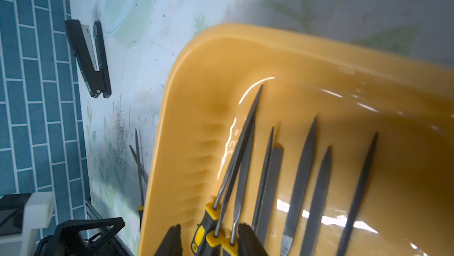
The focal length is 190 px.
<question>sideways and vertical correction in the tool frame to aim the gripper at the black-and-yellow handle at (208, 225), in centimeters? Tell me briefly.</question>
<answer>It's 0.4 centimetres to the right and 7.5 centimetres down.</answer>
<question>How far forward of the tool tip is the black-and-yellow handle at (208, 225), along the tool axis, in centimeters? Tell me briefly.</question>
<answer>6.1 centimetres or so.</answer>
